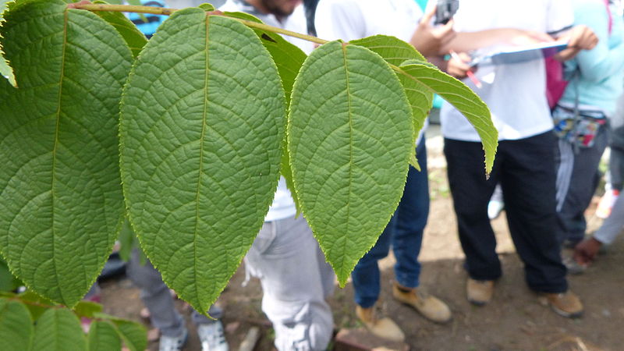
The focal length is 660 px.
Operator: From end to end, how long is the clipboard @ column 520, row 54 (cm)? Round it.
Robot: 27 centimeters, roughly.
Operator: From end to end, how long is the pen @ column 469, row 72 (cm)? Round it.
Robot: 13 centimeters, roughly.
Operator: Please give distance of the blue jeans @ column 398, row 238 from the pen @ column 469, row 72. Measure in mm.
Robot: Roughly 644 millimeters.
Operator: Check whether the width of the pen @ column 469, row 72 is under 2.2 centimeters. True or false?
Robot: true
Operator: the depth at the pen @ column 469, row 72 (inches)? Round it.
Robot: About 67 inches from the camera.
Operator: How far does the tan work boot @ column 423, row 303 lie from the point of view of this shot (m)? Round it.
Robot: I'd say 2.25 meters.
